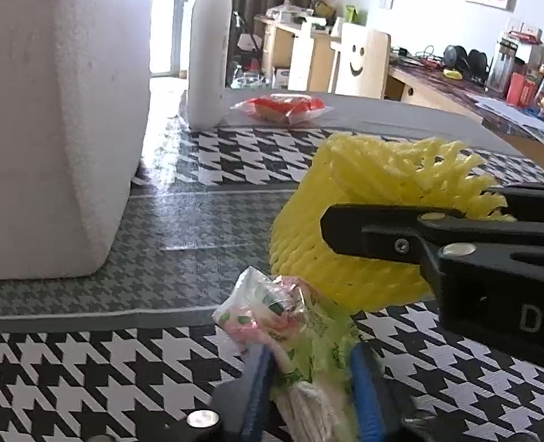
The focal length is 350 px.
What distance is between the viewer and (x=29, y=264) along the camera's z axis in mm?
148

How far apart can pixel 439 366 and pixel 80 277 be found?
17.8 cm

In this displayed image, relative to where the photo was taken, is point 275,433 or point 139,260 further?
point 139,260

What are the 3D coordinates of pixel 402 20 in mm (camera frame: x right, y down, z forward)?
(701, -1177, 1664)

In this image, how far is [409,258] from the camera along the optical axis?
9.3 centimetres

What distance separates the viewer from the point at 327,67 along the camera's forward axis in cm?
163.1

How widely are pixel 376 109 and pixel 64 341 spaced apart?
448 millimetres

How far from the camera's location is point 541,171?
375mm

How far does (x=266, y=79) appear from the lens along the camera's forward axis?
98.45 inches

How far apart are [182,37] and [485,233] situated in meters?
3.87

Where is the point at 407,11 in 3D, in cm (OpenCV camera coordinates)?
(71.3, -121.1, 160.5)

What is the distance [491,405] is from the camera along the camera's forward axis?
113 millimetres

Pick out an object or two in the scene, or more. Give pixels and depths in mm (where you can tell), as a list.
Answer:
- large white foam box (7, 111)
- red snack packet (283, 107): 330 mm
- yellow foam fruit net (365, 175)
- plastic-wrapped packet (307, 368)
- houndstooth tablecloth (24, 378): 107 mm

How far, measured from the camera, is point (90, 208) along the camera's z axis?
0.15 meters

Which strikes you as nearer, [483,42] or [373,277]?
[373,277]

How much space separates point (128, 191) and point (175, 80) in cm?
356.3

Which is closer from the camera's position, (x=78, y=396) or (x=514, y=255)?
(x=514, y=255)

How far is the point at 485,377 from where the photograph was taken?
0.13 metres
